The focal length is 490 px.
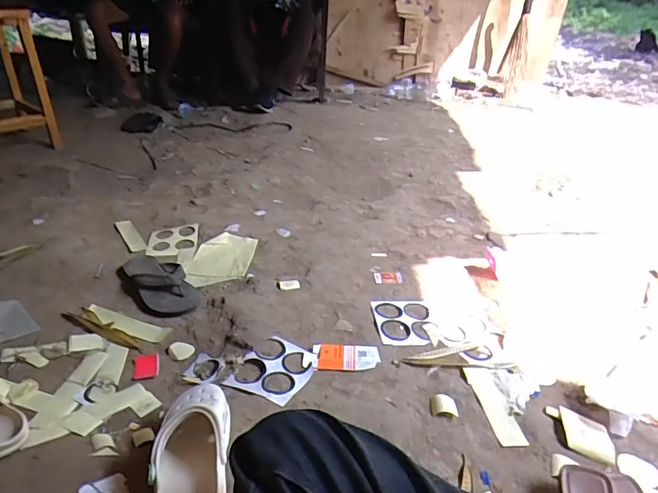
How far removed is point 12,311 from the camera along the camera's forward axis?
1.003 m

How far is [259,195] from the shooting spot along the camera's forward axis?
156.2 cm

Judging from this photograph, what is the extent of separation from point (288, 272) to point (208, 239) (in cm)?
28.6

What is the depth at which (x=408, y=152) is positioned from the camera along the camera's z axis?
6.221ft

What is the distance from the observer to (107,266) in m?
1.177

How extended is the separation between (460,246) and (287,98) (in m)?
1.595

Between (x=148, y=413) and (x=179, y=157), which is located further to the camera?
(x=179, y=157)

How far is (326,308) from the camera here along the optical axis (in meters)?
1.019

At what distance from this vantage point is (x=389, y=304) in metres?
1.031

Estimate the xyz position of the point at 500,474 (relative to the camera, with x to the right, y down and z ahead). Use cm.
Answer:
(23.9, 31.9, 70.6)

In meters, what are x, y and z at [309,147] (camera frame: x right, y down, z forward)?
(-0.076, -0.390, 1.927)

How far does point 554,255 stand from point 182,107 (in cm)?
187.5

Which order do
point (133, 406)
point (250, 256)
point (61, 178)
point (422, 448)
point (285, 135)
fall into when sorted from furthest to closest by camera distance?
point (285, 135), point (61, 178), point (250, 256), point (133, 406), point (422, 448)

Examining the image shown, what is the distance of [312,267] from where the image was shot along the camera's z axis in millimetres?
1154

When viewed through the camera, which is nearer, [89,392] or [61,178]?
[89,392]

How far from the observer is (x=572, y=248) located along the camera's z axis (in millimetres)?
1306

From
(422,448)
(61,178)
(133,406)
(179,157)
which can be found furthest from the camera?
(179,157)

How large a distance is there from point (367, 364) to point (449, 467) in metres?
0.219

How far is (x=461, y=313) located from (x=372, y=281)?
0.660ft

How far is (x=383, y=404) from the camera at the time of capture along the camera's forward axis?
80.2 cm

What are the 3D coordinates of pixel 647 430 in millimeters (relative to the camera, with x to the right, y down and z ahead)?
(489, 283, 791)

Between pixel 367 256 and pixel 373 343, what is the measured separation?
31.5 cm

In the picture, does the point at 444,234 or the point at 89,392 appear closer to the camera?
the point at 89,392
